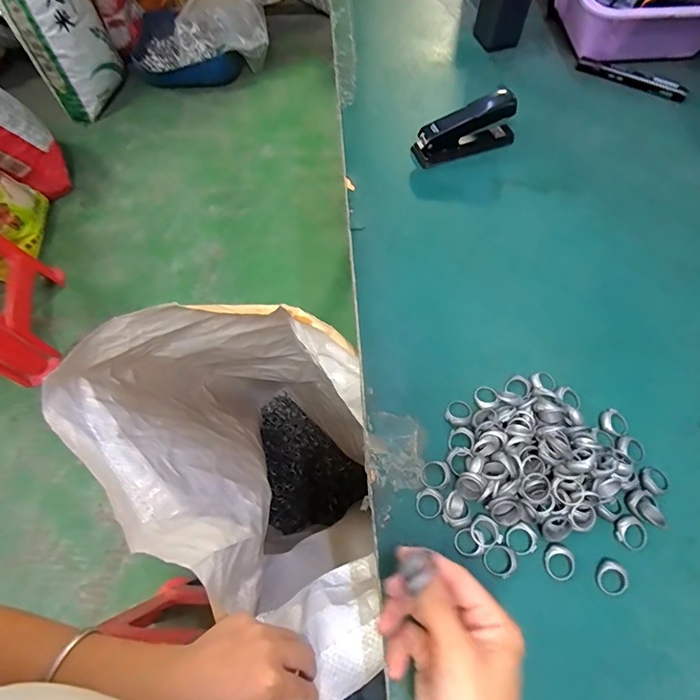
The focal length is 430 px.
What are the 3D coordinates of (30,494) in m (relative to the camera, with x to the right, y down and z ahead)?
(-0.835, 0.376, 1.118)

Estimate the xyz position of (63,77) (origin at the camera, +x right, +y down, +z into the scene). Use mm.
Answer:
(-1109, -1056, 1660)

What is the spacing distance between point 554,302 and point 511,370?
0.093m

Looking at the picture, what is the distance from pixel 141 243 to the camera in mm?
1456

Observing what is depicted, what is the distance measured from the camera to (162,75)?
1.726 m

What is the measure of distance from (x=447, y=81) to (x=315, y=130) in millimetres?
1282

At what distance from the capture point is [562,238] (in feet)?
1.533

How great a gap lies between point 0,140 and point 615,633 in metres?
1.935

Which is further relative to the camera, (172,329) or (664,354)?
(172,329)

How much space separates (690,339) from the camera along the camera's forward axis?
41.7 cm

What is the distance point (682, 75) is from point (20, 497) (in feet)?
5.308

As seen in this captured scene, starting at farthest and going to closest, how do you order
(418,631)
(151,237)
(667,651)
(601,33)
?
1. (151,237)
2. (601,33)
3. (667,651)
4. (418,631)

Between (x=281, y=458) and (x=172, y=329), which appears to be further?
(x=281, y=458)

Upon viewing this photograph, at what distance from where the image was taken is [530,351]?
16.11 inches

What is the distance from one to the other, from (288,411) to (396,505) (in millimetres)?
773

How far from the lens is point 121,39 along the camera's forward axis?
173.9 centimetres

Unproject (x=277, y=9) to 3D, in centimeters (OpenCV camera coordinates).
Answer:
(-33.1, -155.2, 195.4)

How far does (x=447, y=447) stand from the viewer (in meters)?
0.369

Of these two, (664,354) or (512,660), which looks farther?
(664,354)

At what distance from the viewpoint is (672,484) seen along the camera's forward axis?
1.171 ft

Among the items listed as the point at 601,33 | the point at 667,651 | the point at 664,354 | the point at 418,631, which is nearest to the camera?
the point at 418,631

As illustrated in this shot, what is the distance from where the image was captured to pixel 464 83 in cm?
59.8

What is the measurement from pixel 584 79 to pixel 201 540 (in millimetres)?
750
